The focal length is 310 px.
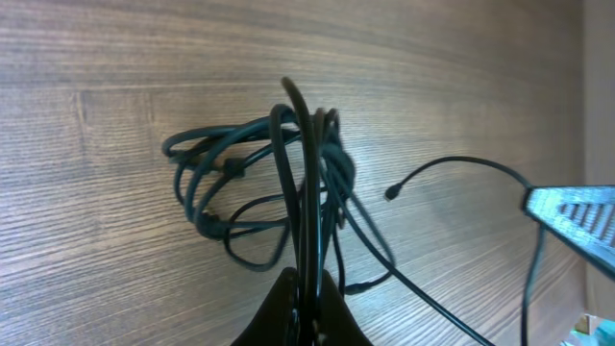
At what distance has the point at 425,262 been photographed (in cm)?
36.8

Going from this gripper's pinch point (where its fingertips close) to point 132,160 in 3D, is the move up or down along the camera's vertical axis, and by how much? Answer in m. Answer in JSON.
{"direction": "up", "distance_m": 0.042}

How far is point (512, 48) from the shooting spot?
0.494 m

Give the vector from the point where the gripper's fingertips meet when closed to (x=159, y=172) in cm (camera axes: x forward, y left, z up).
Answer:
(10.6, 9.6, 3.5)

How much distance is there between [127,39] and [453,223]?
394mm

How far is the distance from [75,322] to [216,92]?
6.49 inches

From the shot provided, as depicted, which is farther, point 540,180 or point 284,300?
point 540,180

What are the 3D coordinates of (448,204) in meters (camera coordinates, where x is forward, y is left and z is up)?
(0.394, -0.178, -0.038)

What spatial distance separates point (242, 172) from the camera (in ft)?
0.766

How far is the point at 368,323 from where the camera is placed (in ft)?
1.034

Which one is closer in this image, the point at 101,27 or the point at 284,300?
the point at 284,300

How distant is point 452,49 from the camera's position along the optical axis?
39.4 centimetres

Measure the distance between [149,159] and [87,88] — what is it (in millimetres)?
51

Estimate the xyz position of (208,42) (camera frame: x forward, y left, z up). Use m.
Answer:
(0.218, 0.070, 0.092)

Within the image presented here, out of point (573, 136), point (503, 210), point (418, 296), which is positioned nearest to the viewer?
point (418, 296)

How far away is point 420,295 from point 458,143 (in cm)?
19.8

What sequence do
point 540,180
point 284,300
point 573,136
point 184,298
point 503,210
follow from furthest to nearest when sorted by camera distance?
1. point 573,136
2. point 540,180
3. point 503,210
4. point 184,298
5. point 284,300

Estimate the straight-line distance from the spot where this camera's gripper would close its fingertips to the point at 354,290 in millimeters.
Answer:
226

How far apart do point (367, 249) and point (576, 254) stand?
2.225 ft

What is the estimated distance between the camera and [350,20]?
11.60 inches

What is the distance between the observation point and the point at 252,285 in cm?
24.0

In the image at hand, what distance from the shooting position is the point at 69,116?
0.571ft

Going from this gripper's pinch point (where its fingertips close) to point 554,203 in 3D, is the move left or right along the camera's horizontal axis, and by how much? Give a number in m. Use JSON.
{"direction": "right", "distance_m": 0.140}

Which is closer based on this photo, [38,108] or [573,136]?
[38,108]

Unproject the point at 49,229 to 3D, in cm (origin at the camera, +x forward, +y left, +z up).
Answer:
(17.0, 14.2, -3.0)

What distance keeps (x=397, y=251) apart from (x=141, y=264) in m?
0.249

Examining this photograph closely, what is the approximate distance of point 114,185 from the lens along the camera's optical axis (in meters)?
0.187
